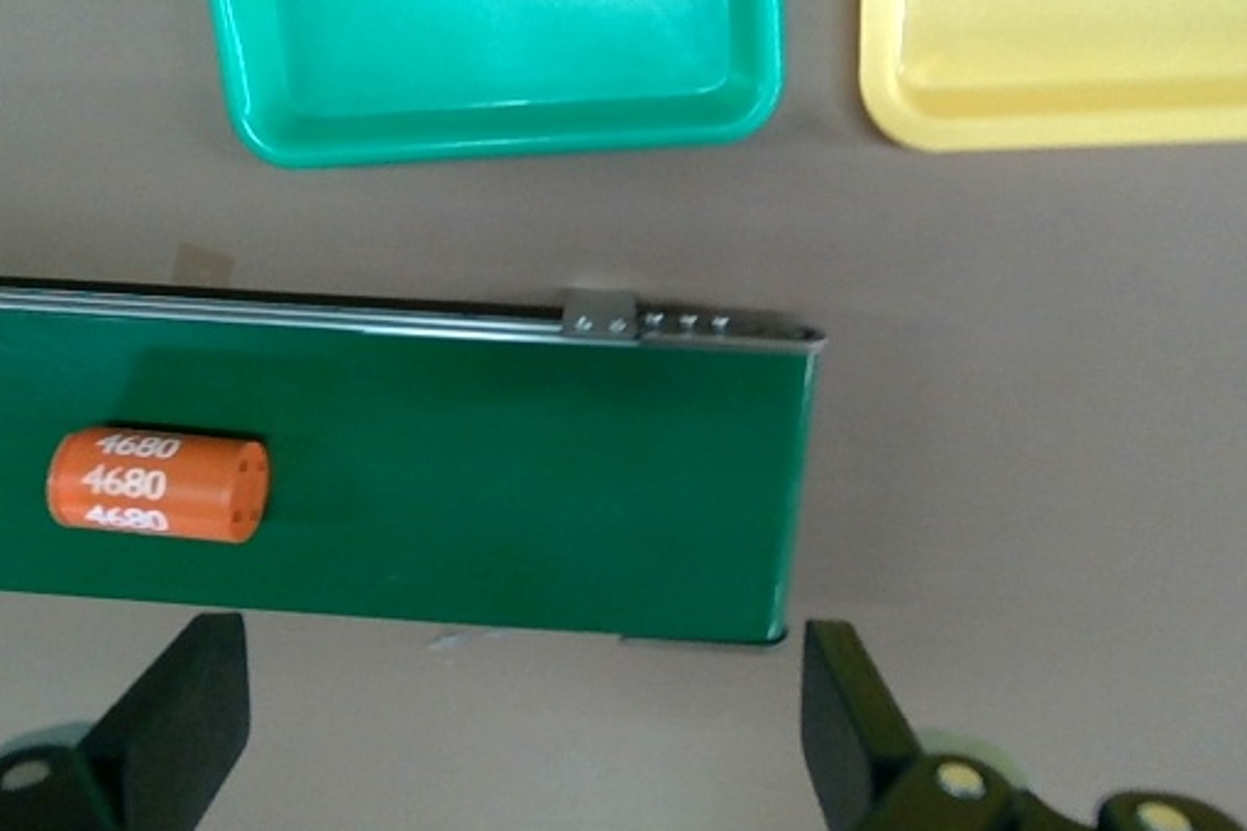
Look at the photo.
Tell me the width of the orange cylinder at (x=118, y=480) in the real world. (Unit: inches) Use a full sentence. A gripper closing on the orange cylinder at (x=118, y=480) needs an opening of about 1.7 in.
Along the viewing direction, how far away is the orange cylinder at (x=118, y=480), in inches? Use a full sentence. The distance between the lens and the orange cylinder at (x=118, y=480) is 16.1 in.
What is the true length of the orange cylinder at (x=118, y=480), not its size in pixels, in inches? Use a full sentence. The longest measurement of the orange cylinder at (x=118, y=480) is around 3.6 in.
